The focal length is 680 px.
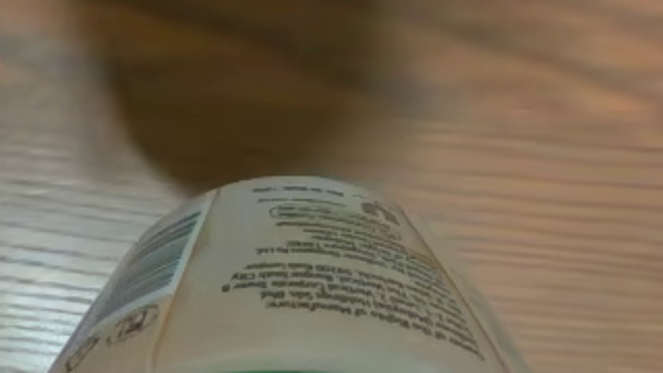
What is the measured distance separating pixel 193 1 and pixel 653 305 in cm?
15.6

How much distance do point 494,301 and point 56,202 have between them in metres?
0.121

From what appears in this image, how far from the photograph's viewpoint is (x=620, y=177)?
0.627 ft

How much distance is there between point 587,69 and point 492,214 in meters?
0.044

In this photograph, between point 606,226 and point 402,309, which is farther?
point 606,226

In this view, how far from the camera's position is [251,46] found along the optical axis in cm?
16.1

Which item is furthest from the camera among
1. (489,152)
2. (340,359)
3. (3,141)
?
(489,152)

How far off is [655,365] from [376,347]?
0.174 metres

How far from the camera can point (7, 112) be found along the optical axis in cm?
15.2

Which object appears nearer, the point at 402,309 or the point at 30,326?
the point at 402,309

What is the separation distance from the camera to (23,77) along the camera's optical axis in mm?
151

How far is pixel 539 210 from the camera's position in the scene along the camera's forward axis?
0.618 feet

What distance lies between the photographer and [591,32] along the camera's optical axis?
17.9 cm

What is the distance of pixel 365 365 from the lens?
0.065m

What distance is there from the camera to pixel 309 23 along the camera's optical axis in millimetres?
163

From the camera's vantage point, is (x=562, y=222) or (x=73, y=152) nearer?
(x=73, y=152)

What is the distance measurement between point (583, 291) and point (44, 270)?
0.486ft

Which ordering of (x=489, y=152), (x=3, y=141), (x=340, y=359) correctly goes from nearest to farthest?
(x=340, y=359), (x=3, y=141), (x=489, y=152)

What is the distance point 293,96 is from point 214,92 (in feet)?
0.063

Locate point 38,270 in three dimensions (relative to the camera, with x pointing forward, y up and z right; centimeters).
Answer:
(16.2, -2.1, -7.3)

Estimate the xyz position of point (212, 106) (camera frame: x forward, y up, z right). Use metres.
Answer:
(0.162, 0.019, -0.029)

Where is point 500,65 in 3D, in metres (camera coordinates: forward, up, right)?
(0.176, 0.030, 0.042)

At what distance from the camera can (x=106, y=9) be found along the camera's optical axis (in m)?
0.152
